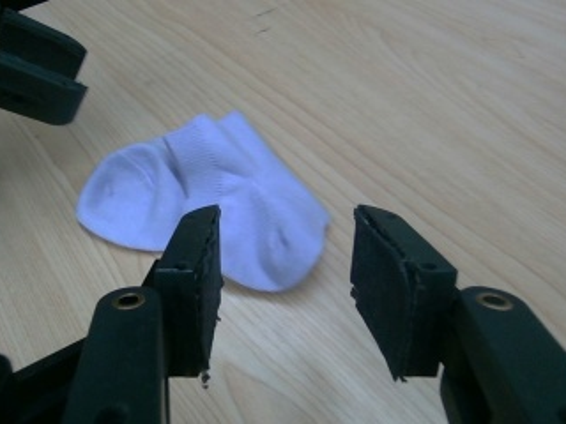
Which of these is closer to the viewer: point 213,92 or point 287,239?
point 287,239
What's the depth to point 400,299?
approximately 7.6 cm
What's the camera depth reading for point 190,23?
approximately 30.4 cm
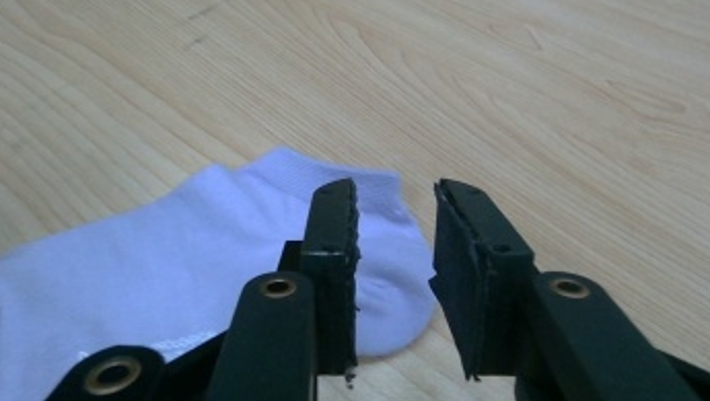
Which of these is closer to the viewer: point 62,282 or point 616,40?
point 62,282
What's the depth to point 132,56?
approximately 23.5 cm
What's the camera depth reading for point 268,249?
approximately 16.4 cm
